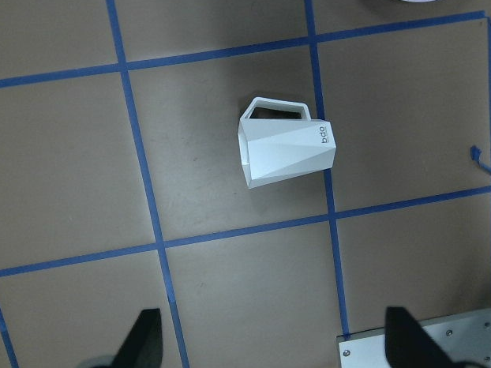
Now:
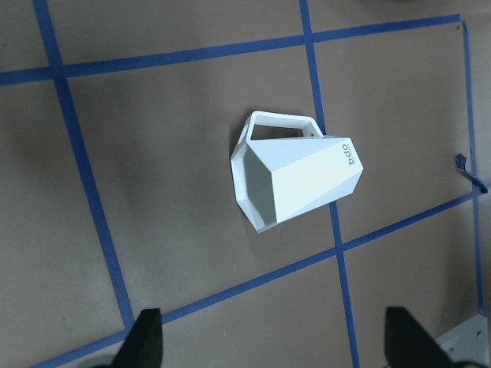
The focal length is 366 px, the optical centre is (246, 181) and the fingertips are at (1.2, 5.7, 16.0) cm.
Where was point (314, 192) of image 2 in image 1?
[284, 161]
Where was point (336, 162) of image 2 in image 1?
[310, 140]
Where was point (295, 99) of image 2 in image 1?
[298, 89]
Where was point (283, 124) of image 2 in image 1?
[281, 108]
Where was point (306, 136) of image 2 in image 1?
[299, 118]
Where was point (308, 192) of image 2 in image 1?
[280, 160]
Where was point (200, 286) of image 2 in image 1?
[210, 223]
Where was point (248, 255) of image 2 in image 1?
[248, 207]
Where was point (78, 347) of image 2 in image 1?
[126, 247]
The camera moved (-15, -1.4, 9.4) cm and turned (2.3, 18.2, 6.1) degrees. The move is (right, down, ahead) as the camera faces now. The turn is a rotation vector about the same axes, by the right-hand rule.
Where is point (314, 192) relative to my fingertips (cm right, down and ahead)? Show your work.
Match in image 1: (284, 161)
Lens distortion: small
Without the rotation = (284, 161) rotated by (-2.3, -18.2, -6.1) degrees = (165, 178)
Parallax in x = 165 - 314 = -149 px
Pixels from centre = 165 - 246 = -81 px
Depth = (focal length · move right - pixels from centre · move ahead) / parallax = (366 · (-15) - (-81) · 9.4) / (-149) = (-5490 - (-761.4)) / (-149) = -4728.6 / (-149) = 31.7 cm
Right of the camera = (x - centre x) · depth / focal length = (314 - 246) · 31.7 / 366 = 5.9 cm
Down from the camera = (y - centre y) · depth / focal length = (192 - 181) · 31.7 / 366 = 1.0 cm
Offset = (right, down, depth) - fingertips = (5.9, 1.0, 31.7) - (1.2, 5.7, 16.0) = (4.7, -4.7, 15.7) cm
Is that point where the fingertips would close? no
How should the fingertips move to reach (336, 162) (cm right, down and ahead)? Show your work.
Match in image 1: (310, 140)
Lens distortion: small
Without the rotation = (310, 140) rotated by (-2.3, -18.2, -6.1) degrees = (189, 155)
Parallax in x = 189 - 336 = -147 px
Pixels from centre = 189 - 246 = -57 px
Depth = (focal length · move right - pixels from centre · move ahead) / parallax = (366 · (-15) - (-57) · 9.4) / (-147) = (-5490 - (-535.8)) / (-147) = -4954.2 / (-147) = 33.7 cm
Right of the camera = (x - centre x) · depth / focal length = (336 - 246) · 33.7 / 366 = 8.3 cm
Down from the camera = (y - centre y) · depth / focal length = (162 - 181) · 33.7 / 366 = -1.7 cm
Offset = (right, down, depth) - fingertips = (8.3, -1.7, 33.7) - (1.2, 5.7, 16.0) = (7.1, -7.4, 17.7) cm
Is that point where the fingertips would close? no
